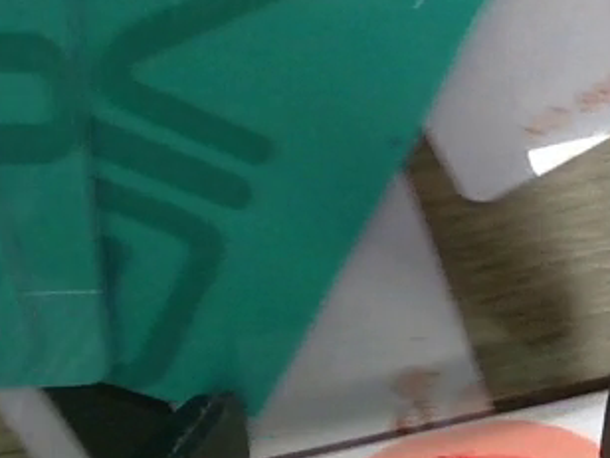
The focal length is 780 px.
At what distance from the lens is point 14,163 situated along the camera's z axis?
0.274ft

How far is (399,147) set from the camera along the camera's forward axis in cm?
8.5

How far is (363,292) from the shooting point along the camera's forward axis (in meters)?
0.094

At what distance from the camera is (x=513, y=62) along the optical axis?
0.081m

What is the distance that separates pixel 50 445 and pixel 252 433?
0.024m

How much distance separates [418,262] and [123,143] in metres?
0.036

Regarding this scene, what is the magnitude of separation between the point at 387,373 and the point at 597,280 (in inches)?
1.15

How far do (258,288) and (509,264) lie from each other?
3.0cm

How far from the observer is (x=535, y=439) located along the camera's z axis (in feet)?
0.345

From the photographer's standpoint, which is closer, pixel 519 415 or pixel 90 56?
pixel 90 56

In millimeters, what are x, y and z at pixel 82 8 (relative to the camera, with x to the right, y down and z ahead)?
(-21, -21, 77)

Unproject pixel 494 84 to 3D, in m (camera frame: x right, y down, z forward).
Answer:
(0.021, -0.016, 0.082)

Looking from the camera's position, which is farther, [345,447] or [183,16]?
[345,447]

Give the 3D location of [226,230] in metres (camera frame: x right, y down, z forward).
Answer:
(-0.008, 0.000, 0.089)

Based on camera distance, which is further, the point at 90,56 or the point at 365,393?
the point at 365,393

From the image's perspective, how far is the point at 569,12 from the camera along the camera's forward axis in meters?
0.079

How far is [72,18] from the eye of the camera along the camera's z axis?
0.253ft

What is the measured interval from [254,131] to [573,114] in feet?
0.117

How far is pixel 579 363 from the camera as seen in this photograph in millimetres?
101

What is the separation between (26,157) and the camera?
0.083 metres
